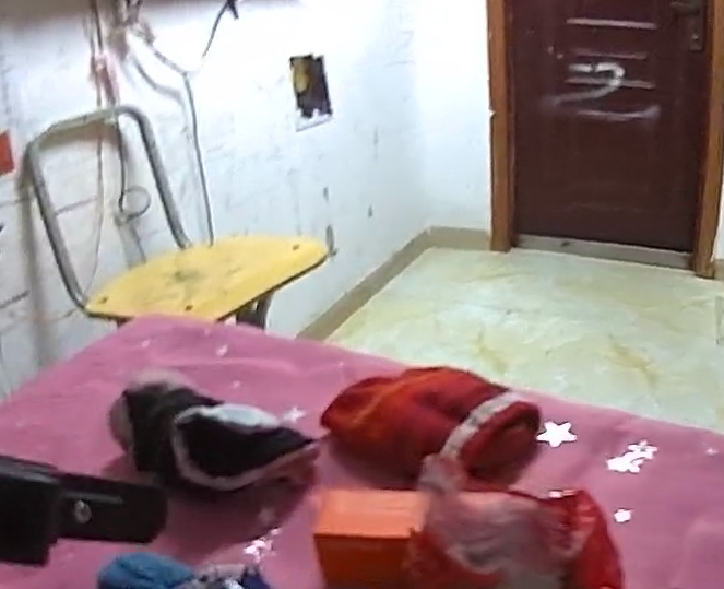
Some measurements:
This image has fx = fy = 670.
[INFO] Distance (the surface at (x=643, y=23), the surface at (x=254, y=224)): 1.61 meters
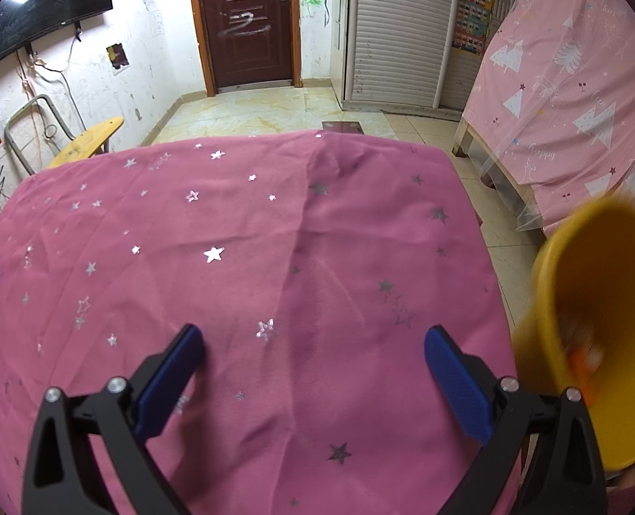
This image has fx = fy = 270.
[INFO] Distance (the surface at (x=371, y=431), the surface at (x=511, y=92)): 1.49 meters
